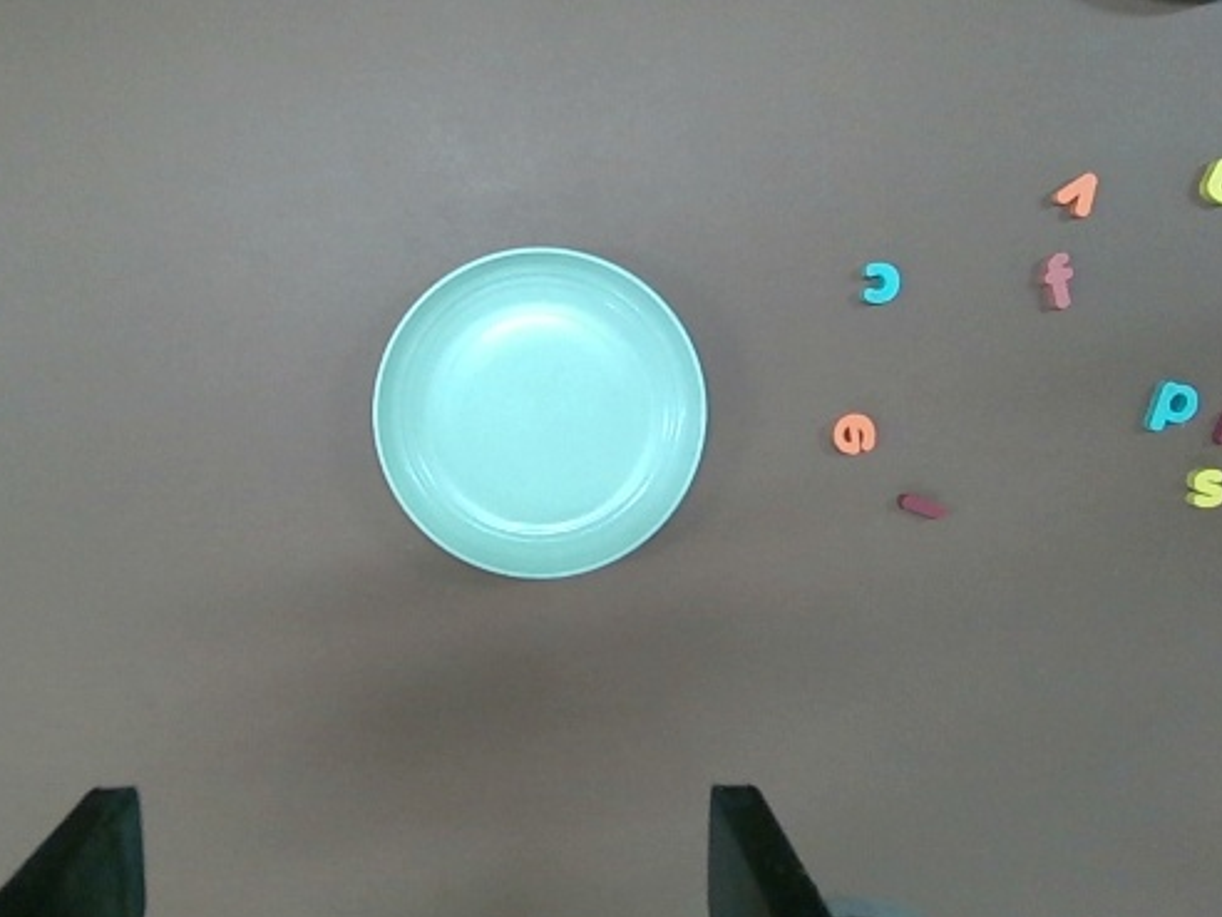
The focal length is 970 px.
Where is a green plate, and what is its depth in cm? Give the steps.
Location: (540, 406)
Edge pixels: (373, 413), (704, 413)
Span in the image = 704 - 373 = 331 px
Physical span ≈ 19.6 cm
Depth = focal length · physical span / span in the image = 970 · 19.6 / 331 = 57.4 cm
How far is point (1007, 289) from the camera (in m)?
0.586
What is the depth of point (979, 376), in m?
0.592
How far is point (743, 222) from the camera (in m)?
0.582
